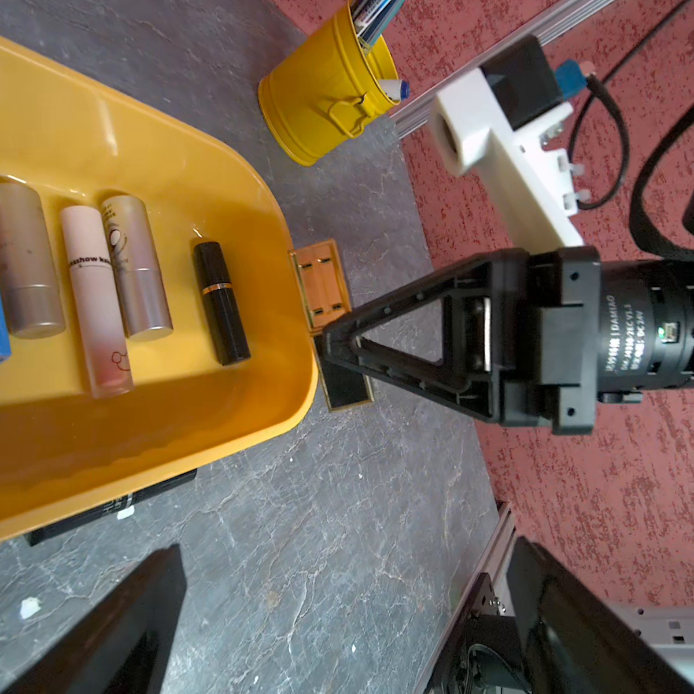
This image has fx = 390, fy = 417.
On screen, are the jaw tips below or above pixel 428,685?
above

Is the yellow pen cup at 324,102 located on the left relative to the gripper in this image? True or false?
true

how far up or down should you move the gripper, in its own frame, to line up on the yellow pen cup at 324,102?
11.3 cm up

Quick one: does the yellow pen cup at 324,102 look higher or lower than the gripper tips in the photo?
higher

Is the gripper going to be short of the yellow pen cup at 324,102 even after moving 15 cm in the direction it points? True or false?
true

